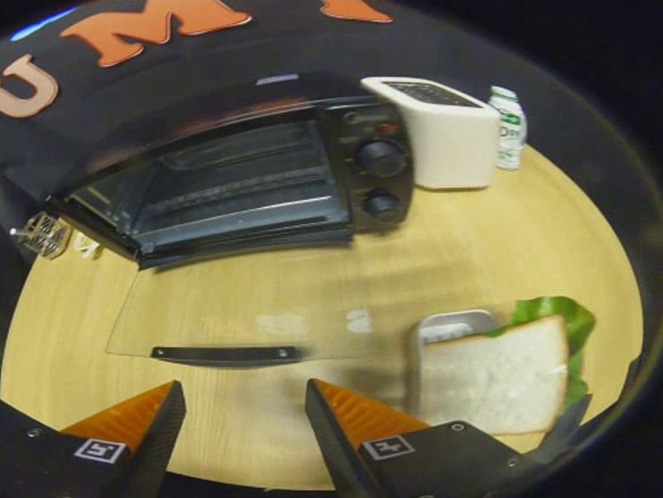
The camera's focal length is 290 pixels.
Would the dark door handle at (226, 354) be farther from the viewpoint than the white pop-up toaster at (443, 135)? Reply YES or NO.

NO

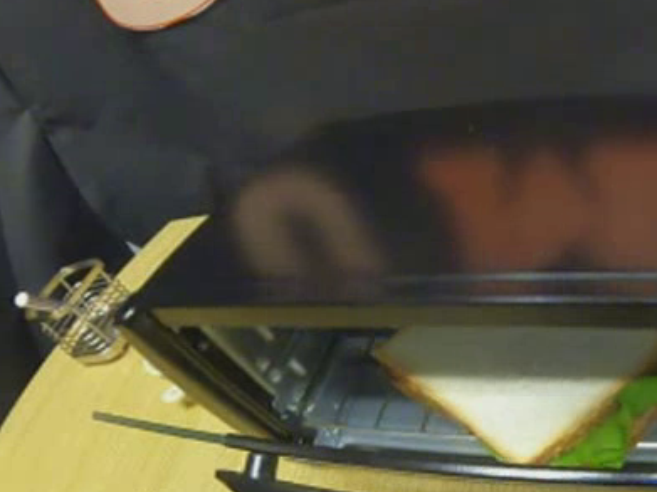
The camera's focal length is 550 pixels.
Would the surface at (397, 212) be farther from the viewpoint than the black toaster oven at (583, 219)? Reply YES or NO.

YES

